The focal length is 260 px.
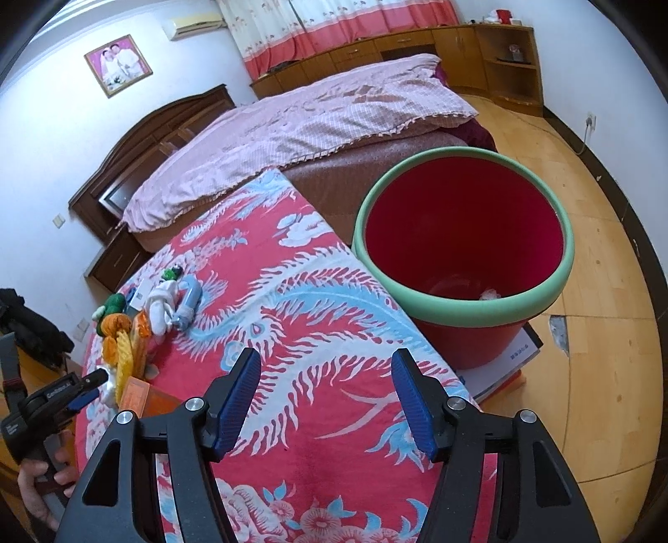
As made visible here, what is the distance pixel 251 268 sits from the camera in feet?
0.867

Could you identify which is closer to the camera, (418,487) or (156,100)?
(418,487)

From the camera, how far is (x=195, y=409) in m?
0.068

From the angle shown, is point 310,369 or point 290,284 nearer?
point 310,369

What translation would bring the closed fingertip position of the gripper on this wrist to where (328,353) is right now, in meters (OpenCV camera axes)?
(-0.001, 0.009, 0.040)

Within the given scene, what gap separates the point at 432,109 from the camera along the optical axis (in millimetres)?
461

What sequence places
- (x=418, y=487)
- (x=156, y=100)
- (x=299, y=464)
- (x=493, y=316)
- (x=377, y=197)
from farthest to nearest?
1. (x=156, y=100)
2. (x=377, y=197)
3. (x=493, y=316)
4. (x=299, y=464)
5. (x=418, y=487)

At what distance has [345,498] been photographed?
0.106 m

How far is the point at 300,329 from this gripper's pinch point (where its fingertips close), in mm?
66

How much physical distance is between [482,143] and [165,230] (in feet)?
4.627

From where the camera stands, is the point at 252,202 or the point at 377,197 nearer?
the point at 377,197

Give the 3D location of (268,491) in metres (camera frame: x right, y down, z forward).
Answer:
(-0.038, 0.130, 0.121)

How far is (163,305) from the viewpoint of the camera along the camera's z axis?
0.252 meters

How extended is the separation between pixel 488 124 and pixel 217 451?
6.756ft

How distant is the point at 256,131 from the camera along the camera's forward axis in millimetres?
1118

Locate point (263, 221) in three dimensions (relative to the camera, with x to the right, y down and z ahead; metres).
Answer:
(-0.084, -0.084, 0.319)

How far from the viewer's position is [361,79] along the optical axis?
3.452ft

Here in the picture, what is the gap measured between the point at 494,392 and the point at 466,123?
0.586 metres

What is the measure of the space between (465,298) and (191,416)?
0.446 metres

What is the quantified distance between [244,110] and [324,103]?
4.970 ft

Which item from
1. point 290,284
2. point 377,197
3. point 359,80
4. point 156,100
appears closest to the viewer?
point 290,284

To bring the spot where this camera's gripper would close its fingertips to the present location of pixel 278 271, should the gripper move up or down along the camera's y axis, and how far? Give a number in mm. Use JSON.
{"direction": "up", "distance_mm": 50}

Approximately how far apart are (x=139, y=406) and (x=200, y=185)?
3.291ft

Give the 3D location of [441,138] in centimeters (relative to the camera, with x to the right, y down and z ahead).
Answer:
(26.7, -34.8, 49.4)

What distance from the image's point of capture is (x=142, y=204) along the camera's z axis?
49.64 inches

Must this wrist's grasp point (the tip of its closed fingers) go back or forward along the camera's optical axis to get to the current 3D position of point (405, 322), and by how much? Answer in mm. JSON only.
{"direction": "forward", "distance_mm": 31}

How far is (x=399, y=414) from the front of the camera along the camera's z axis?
0.416 ft
